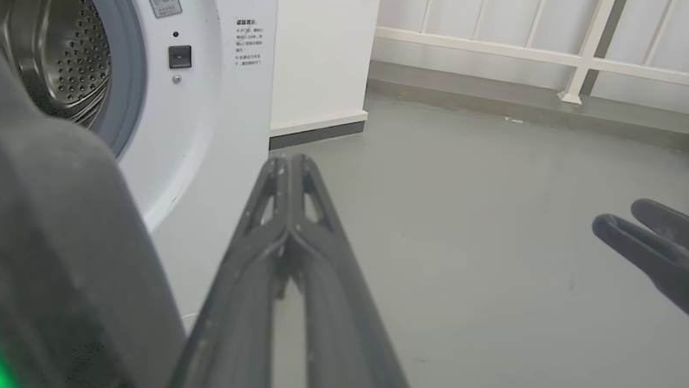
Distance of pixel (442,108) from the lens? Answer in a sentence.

The distance between the camera and pixel (442,108) comes out to 1665 mm.

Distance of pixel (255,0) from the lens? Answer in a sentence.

The distance between the camera and pixel (255,0) comes out to 382 mm.

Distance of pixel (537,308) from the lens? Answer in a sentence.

The distance between the camera and pixel (537,308) comes out to 871 mm.

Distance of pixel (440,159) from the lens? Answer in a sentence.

The distance between the camera and pixel (440,159) comes out to 1312 mm.

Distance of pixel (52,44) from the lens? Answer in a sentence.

The distance between the camera and pixel (52,44) comes out to 616 mm.

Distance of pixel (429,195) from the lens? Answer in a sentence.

The distance between the camera and pixel (429,195) comes out to 1141 mm.

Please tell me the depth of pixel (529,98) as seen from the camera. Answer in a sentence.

Pixel (529,98) has a depth from the camera of 1749 mm.

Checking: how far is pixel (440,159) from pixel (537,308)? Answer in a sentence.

A straight line from pixel (440,159) to pixel (537,308) would be 552 mm long.

